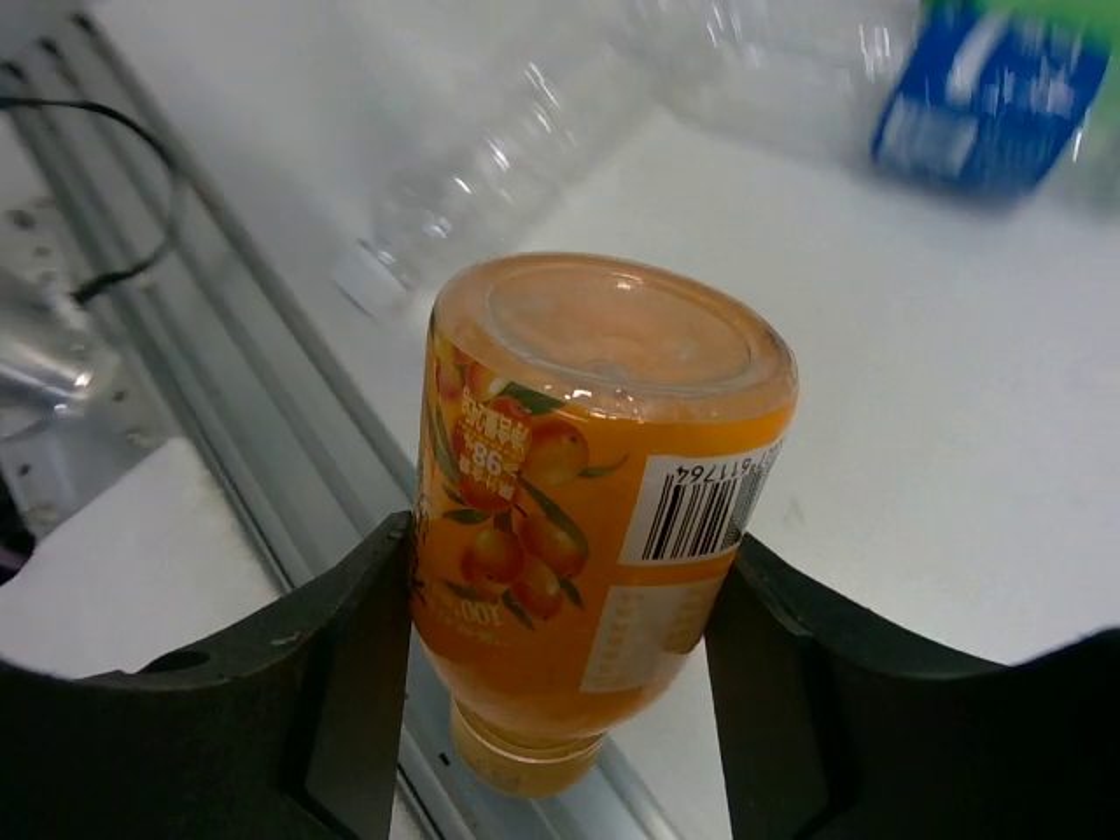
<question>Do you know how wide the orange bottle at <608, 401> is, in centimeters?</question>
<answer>5.7 cm</answer>
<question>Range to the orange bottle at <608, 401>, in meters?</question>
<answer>0.101 m</answer>
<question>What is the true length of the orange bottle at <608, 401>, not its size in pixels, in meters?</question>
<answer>0.117 m</answer>
